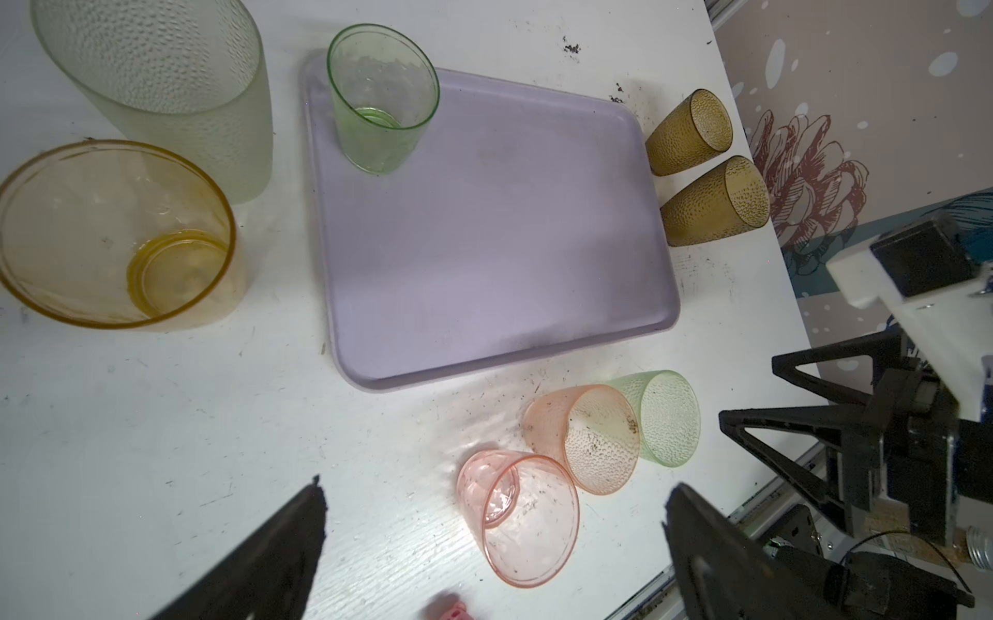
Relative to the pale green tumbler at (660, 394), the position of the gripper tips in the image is lower.
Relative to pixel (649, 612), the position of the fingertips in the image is higher.
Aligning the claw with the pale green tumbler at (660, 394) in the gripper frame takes 141 mm to the right and 108 mm down.
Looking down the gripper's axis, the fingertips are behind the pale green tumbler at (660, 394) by 166 mm.
